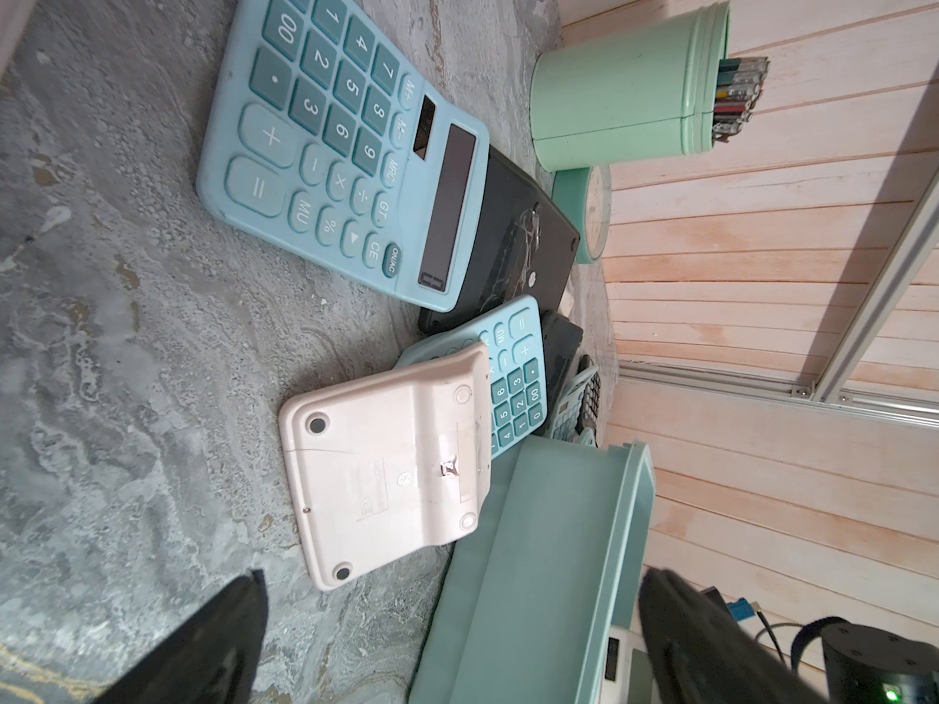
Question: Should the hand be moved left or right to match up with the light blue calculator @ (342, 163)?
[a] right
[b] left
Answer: [b] left

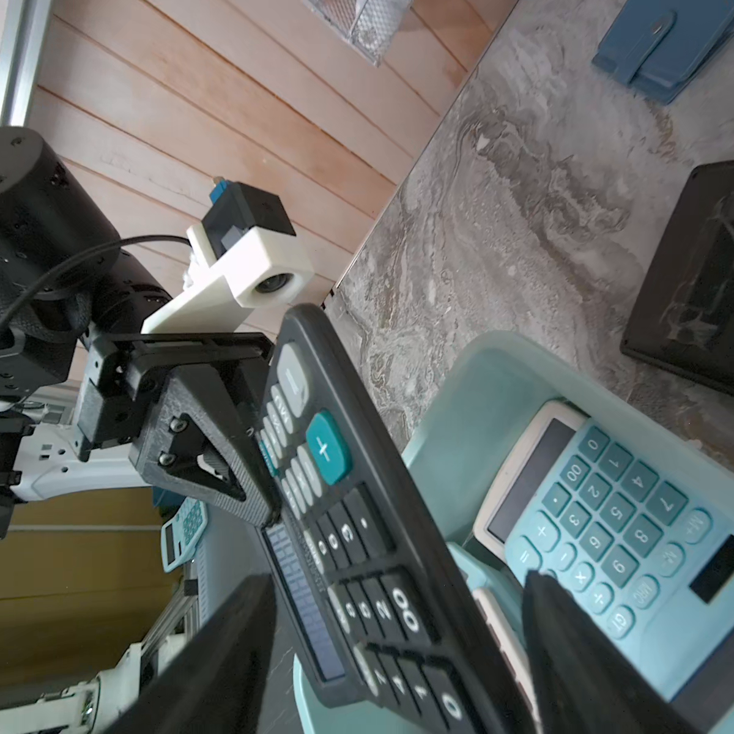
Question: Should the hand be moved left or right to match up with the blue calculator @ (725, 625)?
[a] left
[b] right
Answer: [b] right

